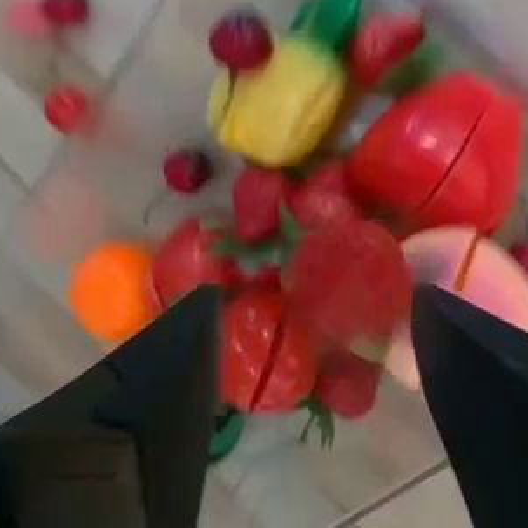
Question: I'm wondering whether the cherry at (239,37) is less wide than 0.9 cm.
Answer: No.

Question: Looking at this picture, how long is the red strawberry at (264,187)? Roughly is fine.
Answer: 3 cm.

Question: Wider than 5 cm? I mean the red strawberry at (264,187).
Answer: No.

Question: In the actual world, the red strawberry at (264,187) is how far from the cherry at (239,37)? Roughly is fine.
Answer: 6 cm.

